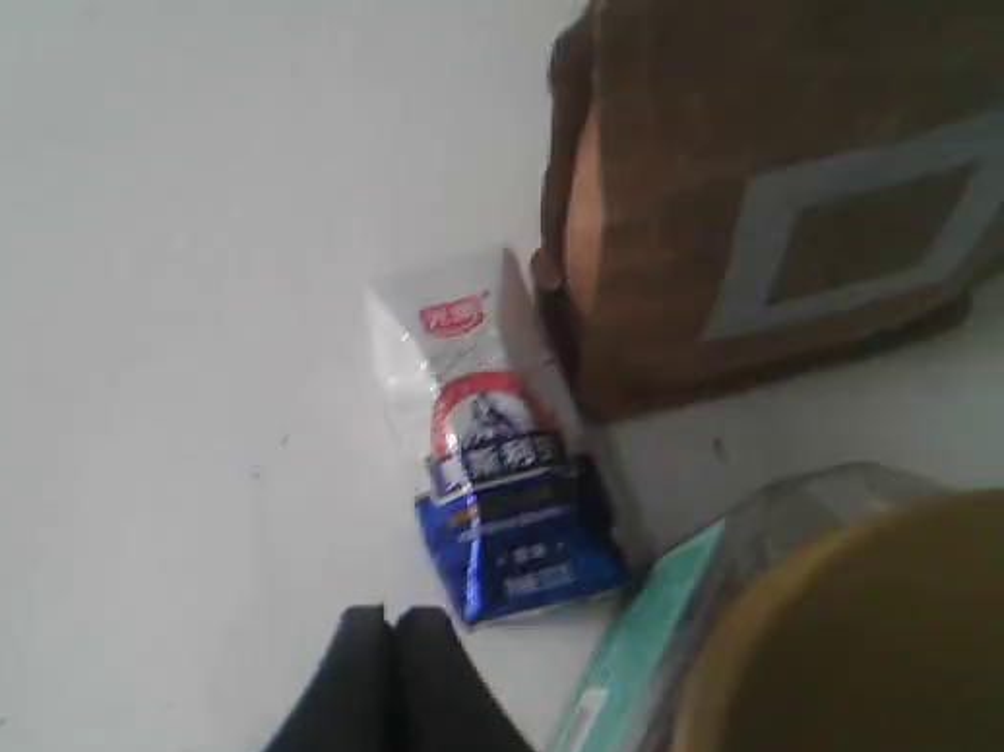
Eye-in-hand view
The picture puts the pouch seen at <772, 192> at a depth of 20.2 cm.
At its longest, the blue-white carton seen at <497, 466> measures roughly 10.1 cm.
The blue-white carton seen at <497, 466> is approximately 4.9 cm in width.
